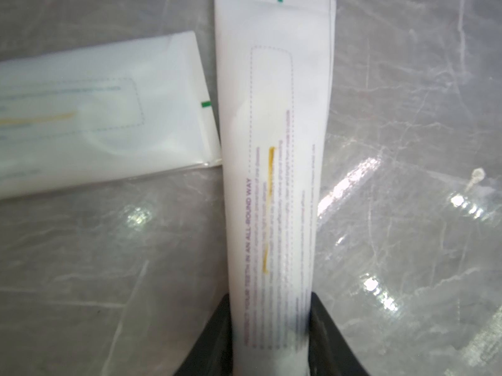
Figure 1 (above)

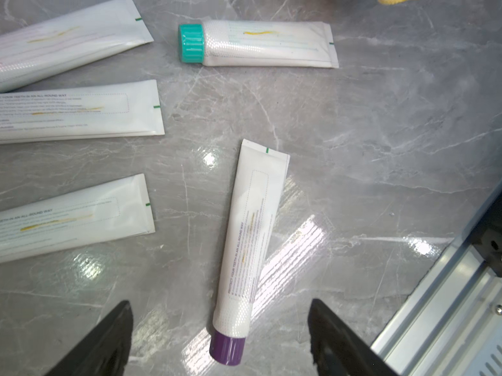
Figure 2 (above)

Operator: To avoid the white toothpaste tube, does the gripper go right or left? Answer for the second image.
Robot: right
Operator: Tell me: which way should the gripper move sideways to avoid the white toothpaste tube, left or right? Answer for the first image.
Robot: right
